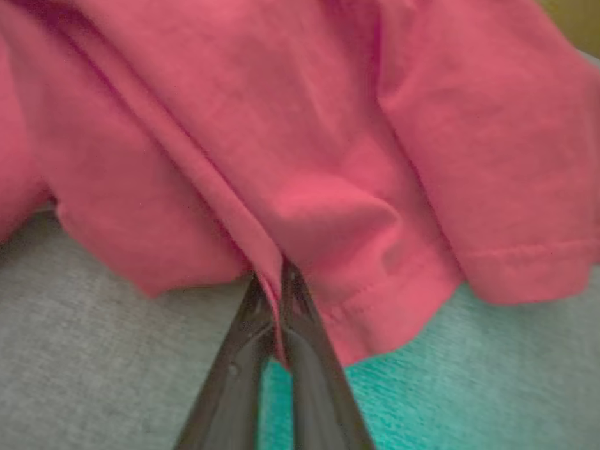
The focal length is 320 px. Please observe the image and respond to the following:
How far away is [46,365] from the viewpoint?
7.8 cm

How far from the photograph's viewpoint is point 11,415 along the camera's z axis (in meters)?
0.071

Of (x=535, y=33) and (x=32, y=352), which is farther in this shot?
(x=535, y=33)

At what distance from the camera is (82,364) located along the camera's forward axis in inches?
3.14

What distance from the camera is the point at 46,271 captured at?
0.286 feet

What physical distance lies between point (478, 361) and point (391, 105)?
0.292 ft

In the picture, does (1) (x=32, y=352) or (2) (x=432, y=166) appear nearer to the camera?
(1) (x=32, y=352)

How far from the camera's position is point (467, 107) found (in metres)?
0.103

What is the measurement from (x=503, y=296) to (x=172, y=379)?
10.7 centimetres

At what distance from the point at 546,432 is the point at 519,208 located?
73mm

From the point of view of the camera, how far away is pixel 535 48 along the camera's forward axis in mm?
105

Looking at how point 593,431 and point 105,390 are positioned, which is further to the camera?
point 593,431

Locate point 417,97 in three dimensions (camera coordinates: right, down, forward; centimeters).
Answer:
(3.7, -4.0, 10.5)

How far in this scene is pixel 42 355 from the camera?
0.079 m

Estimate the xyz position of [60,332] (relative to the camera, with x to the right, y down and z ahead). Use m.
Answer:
(-0.069, 0.031, 0.082)

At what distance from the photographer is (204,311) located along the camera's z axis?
0.092 metres

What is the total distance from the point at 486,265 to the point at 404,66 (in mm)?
69

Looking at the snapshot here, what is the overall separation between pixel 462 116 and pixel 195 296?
0.099 m

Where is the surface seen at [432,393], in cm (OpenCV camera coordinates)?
(4.2, 5.3, 9.8)

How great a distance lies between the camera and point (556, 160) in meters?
0.105

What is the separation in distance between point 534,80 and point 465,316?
0.077 meters
